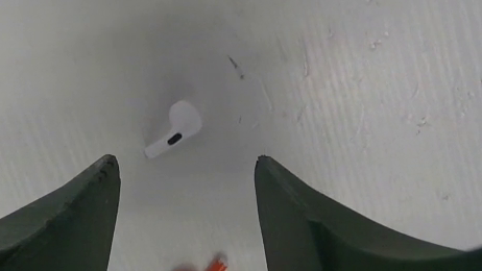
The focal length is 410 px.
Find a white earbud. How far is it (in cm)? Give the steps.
Location: (184, 115)
Endpoints: (146, 157), (195, 108)
Apparent size = √((195 - 146)² + (157 - 108)²) = 69 px
Real size ≈ 3.3 cm
Distance = focal length × real size / apparent size = 410 × 3.3 / 69 = 19.6 cm
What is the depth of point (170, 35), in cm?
18.5
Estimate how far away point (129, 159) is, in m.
0.20
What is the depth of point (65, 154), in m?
0.20
